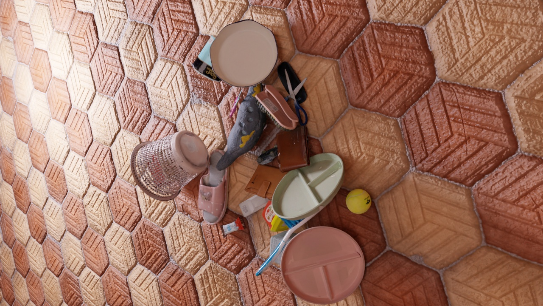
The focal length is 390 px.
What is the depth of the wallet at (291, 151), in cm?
112.8
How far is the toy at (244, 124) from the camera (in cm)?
120.6
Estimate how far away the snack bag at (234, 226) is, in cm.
132.9
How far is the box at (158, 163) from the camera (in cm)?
146.3
